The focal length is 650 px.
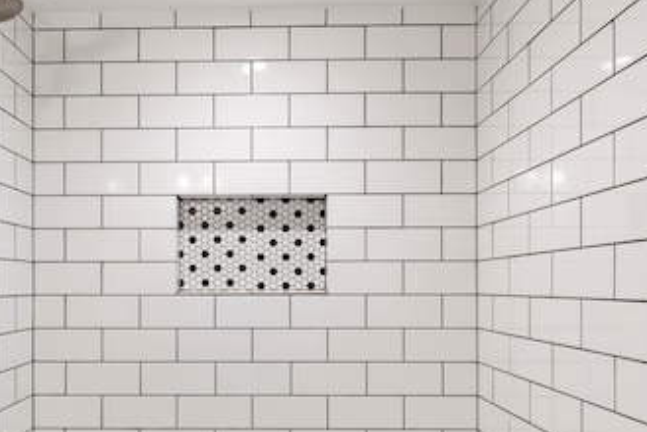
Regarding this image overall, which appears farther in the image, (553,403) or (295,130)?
(295,130)

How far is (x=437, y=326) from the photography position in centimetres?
202

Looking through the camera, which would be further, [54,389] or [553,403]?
[54,389]

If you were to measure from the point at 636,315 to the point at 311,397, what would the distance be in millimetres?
1068

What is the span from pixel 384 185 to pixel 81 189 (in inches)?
37.1

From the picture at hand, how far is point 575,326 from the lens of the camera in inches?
53.7

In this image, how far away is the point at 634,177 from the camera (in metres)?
1.17

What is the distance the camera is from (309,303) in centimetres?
200

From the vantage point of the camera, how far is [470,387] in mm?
2003

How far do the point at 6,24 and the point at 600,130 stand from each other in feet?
5.14

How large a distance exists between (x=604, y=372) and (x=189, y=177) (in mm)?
1276

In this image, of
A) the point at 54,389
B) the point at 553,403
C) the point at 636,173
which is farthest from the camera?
the point at 54,389

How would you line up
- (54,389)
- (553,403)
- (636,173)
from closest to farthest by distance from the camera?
(636,173), (553,403), (54,389)

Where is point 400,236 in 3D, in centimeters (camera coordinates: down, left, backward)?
(7, -23, -204)

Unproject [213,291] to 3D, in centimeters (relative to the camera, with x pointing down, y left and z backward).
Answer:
(24, 35, -200)

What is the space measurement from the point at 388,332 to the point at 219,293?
1.77 ft

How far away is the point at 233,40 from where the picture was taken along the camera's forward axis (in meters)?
2.06

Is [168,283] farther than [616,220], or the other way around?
[168,283]

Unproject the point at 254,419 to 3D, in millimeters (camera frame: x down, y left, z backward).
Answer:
(631, 215, -1942)

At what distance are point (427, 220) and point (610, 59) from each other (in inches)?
33.9

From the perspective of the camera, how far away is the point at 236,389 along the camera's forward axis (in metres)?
1.95

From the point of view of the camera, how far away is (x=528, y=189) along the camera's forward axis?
5.40 ft

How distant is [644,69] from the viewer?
1.16m
